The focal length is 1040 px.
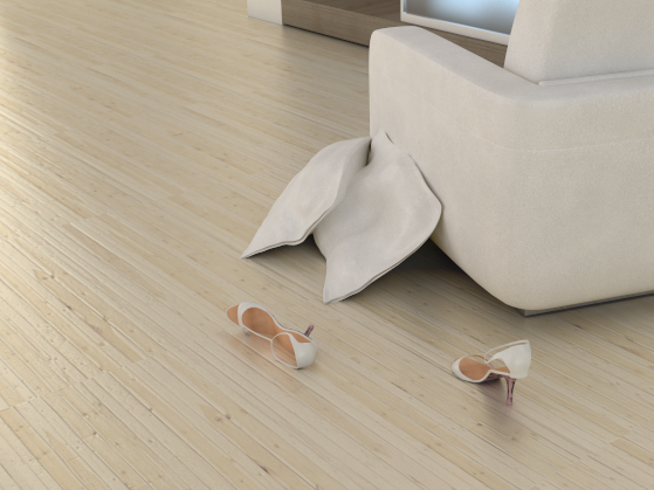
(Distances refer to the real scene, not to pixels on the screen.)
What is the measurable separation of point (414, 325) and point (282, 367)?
36 cm

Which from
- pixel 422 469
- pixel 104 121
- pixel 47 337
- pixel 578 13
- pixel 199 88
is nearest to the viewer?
pixel 422 469

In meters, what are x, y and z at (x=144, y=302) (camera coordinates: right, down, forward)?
(-0.47, 0.15, 2.67)

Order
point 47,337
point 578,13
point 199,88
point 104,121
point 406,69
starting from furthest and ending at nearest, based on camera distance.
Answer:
point 199,88, point 104,121, point 406,69, point 47,337, point 578,13

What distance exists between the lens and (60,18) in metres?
6.12

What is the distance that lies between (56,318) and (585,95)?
138cm

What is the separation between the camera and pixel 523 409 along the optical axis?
7.04 feet

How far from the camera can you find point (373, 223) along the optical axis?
9.25 feet

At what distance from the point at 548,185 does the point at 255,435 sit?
833 millimetres

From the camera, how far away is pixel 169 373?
7.66 feet

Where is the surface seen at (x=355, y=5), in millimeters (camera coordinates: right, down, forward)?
(146, -1235, 5378)

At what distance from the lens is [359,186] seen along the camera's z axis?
9.36 feet

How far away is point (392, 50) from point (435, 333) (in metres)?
0.81

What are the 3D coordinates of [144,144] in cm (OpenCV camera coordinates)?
(-68, -37, 388)

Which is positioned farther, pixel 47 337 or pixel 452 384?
pixel 47 337

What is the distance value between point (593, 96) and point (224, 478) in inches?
43.7

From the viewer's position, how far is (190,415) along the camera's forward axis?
2.17 meters

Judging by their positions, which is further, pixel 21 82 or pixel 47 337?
pixel 21 82

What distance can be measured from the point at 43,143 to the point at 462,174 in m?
2.03

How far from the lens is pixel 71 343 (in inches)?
97.7

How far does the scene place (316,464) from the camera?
1994 millimetres

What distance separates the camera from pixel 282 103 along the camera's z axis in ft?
14.2

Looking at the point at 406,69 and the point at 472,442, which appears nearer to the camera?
the point at 472,442
